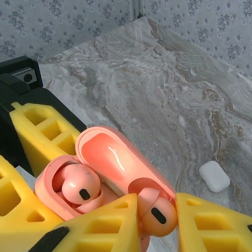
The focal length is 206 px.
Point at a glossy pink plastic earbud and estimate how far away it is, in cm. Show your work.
Pixel: (154, 212)
Edge pixels: (137, 197), (171, 231)
Size in the image = √((171 - 137)² + (231 - 197)²) = 48 px
Actual size ≈ 1.9 cm
Depth = focal length · actual size / size in the image = 206 · 1.9 / 48 = 8.2 cm
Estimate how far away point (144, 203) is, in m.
0.083
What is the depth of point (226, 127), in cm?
48.5
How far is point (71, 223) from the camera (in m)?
0.067
